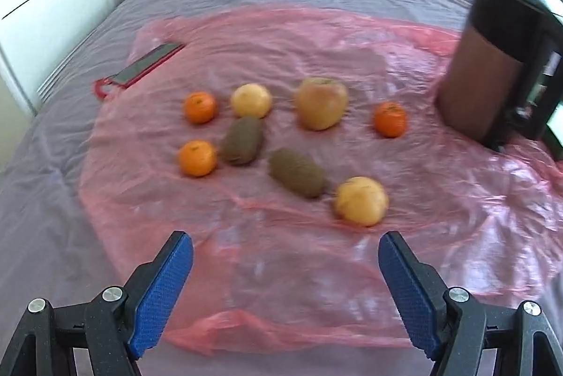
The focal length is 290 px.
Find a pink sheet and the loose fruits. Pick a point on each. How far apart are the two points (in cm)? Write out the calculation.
Pink sheet: at (446, 180), depth ≈ 29.1 cm
Loose fruits: at (321, 103), depth ≈ 34.7 cm
Offset across the image ≈ 16.7 cm
Depth offset = 34.7 - 29.1 = 5.6 cm
Distance = √(offset across the image² + depth offset²) = √(16.7² + 5.6²) = 17.6 cm
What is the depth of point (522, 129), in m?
0.25
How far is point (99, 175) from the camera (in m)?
0.32
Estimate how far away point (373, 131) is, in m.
0.36
